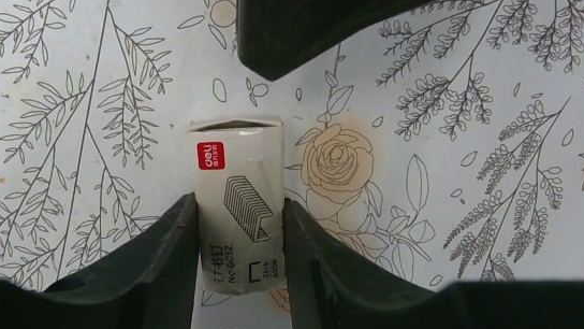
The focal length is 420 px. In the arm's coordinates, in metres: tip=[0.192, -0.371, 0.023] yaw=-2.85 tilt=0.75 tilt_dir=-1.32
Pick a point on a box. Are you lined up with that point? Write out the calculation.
Box: at (236, 153)
Going straight down, the gripper lands at: (242, 207)
Gap right in the image ≈ -0.002 m
Gap up in the image ≈ 0.020 m
Image right, in the arm's axes = (cos(yaw), sin(yaw)) = (cos(-2.85), sin(-2.85)) = (-0.958, -0.287)
Image up, in the arm's axes = (-sin(yaw), cos(yaw)) = (0.287, -0.958)
Move = gap right × image right + gap up × image up = -0.002 × (-0.958, -0.287) + 0.020 × (0.287, -0.958) = (0.008, -0.019) m
Target = tip + move = (0.192, -0.371) + (0.008, -0.019) = (0.200, -0.390) m
Distance to move = √(0.008² + (-0.019)²) = 0.021 m
Lined up (within 0.02 m)? 0.021 ≥ 0.02, so no
